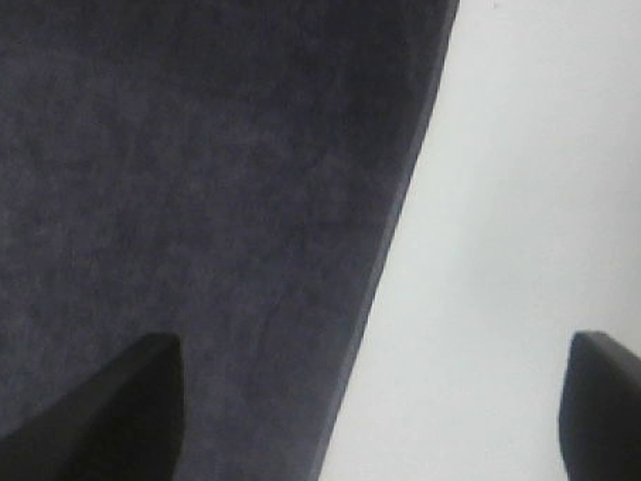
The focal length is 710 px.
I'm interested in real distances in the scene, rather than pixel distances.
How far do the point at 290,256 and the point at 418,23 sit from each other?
14.0cm

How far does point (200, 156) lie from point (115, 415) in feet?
0.950

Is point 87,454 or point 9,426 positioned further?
point 9,426

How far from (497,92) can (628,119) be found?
69 millimetres

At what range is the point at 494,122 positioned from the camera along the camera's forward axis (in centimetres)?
36.2

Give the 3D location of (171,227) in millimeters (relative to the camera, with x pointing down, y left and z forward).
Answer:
(-7, 77, 375)

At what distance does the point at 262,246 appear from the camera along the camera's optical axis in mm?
371

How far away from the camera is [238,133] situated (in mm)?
371

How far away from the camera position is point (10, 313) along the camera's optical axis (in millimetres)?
383

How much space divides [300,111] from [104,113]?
102 millimetres

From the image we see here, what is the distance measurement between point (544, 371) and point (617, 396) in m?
0.280

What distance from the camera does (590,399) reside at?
4.21 inches

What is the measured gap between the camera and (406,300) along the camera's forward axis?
14.47 inches

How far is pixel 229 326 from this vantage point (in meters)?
0.373

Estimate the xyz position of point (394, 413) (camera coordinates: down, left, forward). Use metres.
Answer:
(0.089, -0.038, 0.370)

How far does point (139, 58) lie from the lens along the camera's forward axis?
375mm

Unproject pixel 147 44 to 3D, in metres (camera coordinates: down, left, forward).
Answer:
(-0.103, 0.090, 0.375)

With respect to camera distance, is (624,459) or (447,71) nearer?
(624,459)

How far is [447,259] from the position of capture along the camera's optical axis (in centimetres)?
36.5

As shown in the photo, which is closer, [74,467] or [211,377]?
[74,467]

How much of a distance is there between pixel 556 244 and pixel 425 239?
0.224ft
